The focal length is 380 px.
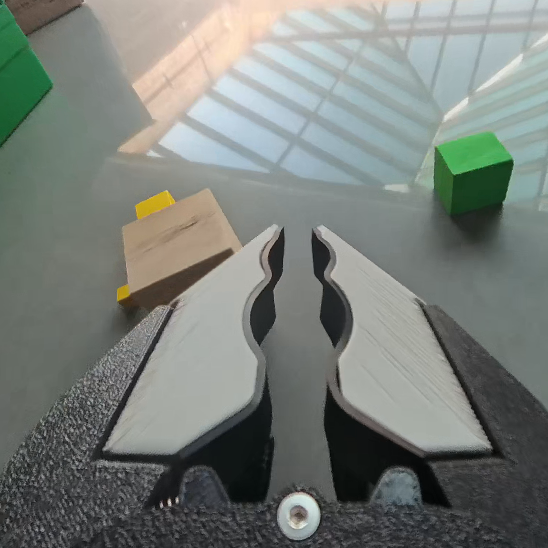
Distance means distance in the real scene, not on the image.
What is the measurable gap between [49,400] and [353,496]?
0.557 ft

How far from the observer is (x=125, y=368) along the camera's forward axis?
0.081 meters

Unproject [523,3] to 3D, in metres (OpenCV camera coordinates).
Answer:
(0.224, -0.244, 0.324)

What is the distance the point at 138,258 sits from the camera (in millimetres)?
192

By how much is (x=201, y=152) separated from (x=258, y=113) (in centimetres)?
6.3

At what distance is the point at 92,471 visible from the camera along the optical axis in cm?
6.3

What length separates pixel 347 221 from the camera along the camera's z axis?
234 mm

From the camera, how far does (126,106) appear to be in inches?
16.87

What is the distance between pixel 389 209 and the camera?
0.752 ft

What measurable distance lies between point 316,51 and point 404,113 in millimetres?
152

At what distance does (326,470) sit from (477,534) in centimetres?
11.8

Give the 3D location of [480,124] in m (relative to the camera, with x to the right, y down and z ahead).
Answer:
(0.141, -0.102, 0.249)

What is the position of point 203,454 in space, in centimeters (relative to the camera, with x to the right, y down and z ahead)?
(-1.1, 3.0, 6.5)

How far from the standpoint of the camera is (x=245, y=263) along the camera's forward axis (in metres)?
0.112

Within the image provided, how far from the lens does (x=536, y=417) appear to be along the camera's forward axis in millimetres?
66

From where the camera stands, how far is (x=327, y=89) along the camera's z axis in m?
0.332

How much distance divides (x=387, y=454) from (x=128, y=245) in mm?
169
